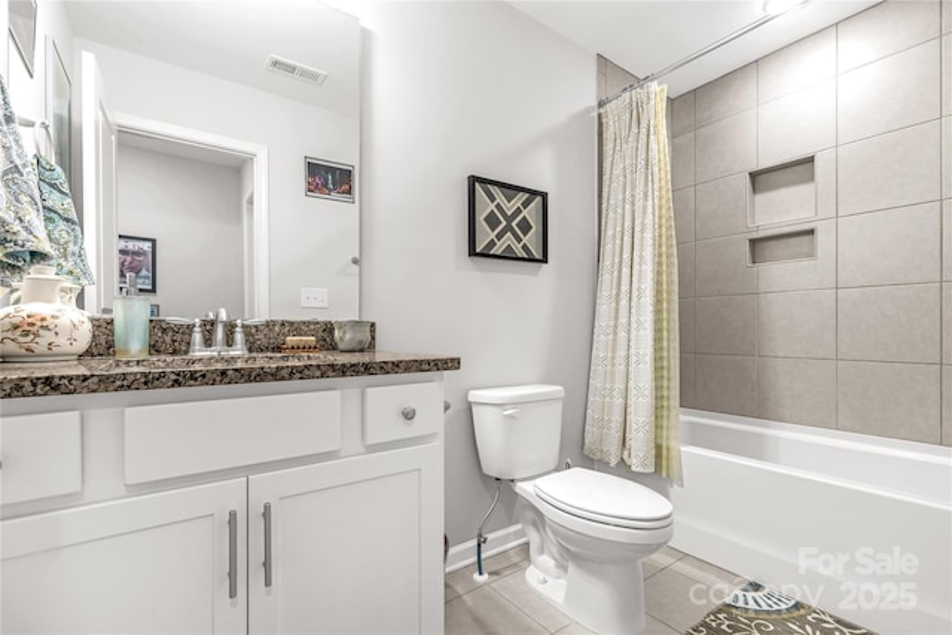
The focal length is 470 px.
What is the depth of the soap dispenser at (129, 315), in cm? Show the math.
Edge pixels: (131, 273), (131, 358)
Actual size ≈ 22.9 cm
Size in the image = 358 − 273 = 85 px
Distance from the camera = focal length × actual size ÷ size in the image = 470 × 22.9 ÷ 85 = 126.6 cm
